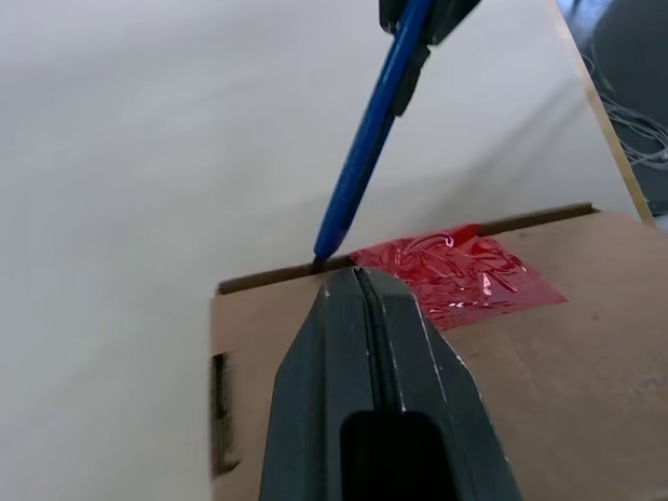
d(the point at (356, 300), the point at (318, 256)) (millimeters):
57
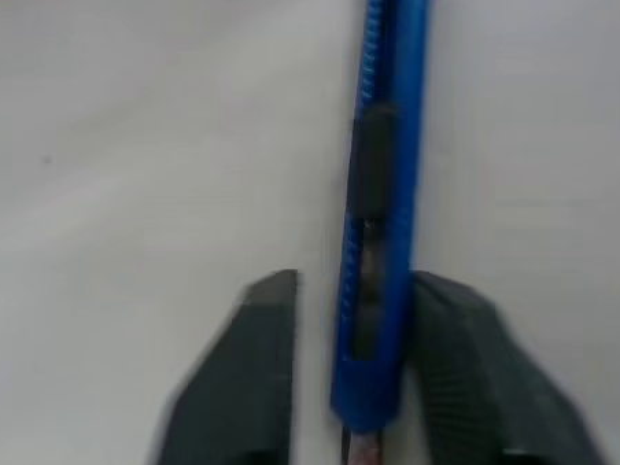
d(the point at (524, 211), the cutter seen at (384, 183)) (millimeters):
27
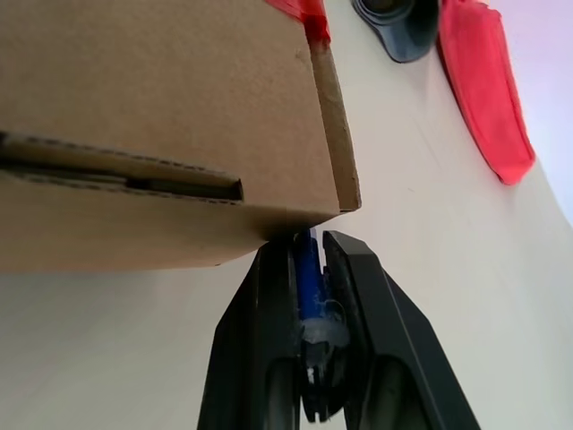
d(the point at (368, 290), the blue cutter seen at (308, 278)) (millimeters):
13
